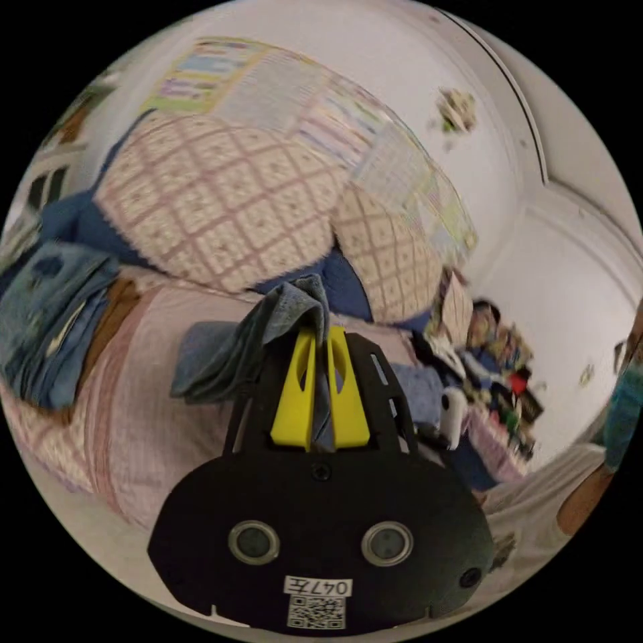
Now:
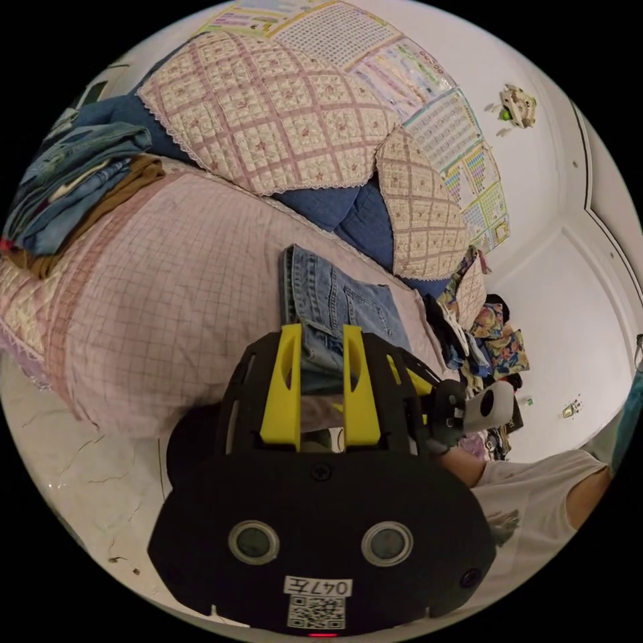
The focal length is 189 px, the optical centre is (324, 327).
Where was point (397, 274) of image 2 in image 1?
[379, 323]
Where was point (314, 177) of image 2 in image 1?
[278, 265]
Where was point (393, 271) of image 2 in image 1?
[374, 321]
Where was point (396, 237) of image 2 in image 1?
[368, 292]
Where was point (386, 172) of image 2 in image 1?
[346, 235]
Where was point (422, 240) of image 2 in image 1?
[394, 285]
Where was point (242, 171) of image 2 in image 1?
[212, 275]
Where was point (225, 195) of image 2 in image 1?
[202, 305]
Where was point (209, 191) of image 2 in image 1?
[187, 306]
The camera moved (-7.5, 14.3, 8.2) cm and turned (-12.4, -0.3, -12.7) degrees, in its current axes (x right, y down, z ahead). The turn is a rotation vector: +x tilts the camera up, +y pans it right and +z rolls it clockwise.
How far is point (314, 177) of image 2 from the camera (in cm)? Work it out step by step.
Same point in image 1: (278, 265)
Lens distortion: too large to triangulate
Depth ≈ 65.5 cm
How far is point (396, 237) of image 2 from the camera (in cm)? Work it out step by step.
Same point in image 1: (368, 292)
Lens distortion: too large to triangulate
Depth ≈ 99.8 cm
